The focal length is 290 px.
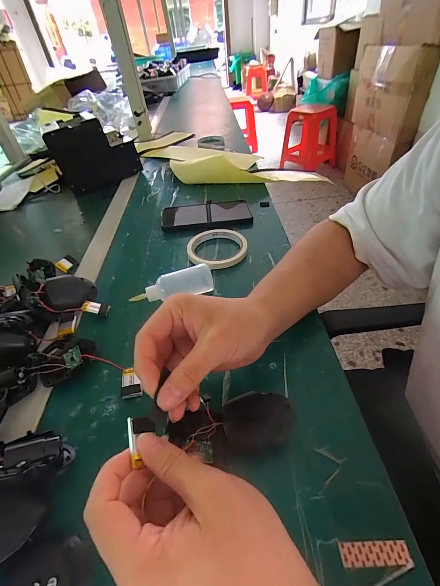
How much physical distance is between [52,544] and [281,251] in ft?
1.339

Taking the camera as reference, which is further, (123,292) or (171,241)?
(171,241)

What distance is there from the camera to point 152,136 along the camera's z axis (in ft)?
3.434

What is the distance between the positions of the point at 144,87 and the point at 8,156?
3.440 ft

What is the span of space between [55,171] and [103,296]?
1.866ft

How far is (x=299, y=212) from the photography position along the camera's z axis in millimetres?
2214

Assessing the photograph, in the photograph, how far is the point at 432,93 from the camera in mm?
1635

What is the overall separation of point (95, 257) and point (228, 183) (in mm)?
379

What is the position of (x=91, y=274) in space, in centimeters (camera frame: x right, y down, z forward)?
(-32.9, -4.8, 73.9)

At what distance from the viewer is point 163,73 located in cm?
189.8

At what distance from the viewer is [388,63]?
5.846 feet

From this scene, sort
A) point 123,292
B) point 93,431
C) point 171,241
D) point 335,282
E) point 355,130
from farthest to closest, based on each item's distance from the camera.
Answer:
point 355,130 > point 171,241 > point 123,292 > point 335,282 > point 93,431

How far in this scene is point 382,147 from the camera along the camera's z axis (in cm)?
197.4

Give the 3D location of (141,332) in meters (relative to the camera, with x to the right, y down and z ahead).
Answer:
(-0.060, 0.030, 0.221)

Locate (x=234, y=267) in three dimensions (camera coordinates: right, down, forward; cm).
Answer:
(2.2, -3.9, 43.5)

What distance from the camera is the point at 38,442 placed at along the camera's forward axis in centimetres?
23.3

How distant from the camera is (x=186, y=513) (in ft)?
0.523

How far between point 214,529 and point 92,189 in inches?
30.21

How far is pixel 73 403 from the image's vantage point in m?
0.289

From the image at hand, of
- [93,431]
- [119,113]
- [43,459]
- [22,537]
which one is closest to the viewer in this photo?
[22,537]

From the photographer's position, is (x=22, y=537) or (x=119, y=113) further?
(x=119, y=113)

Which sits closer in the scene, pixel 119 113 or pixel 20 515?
pixel 20 515

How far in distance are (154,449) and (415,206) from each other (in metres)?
0.311
